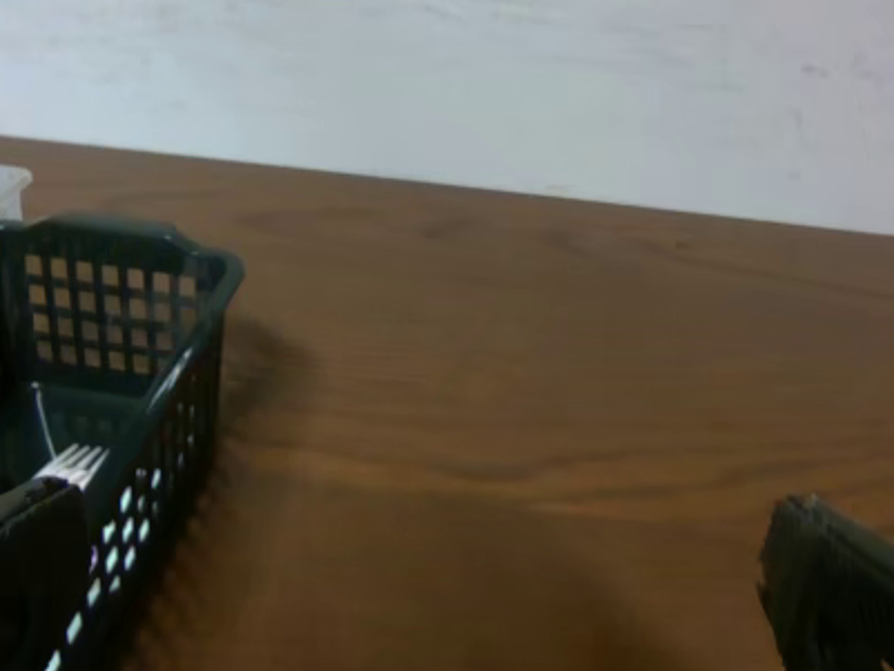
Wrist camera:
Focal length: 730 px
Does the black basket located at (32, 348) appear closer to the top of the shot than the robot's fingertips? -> yes
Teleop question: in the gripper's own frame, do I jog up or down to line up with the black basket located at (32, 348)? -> down
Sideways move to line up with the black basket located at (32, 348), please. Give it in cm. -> 18.3 centimeters left
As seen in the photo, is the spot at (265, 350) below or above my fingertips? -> above
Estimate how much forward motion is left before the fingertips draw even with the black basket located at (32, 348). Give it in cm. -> 22.0 centimeters
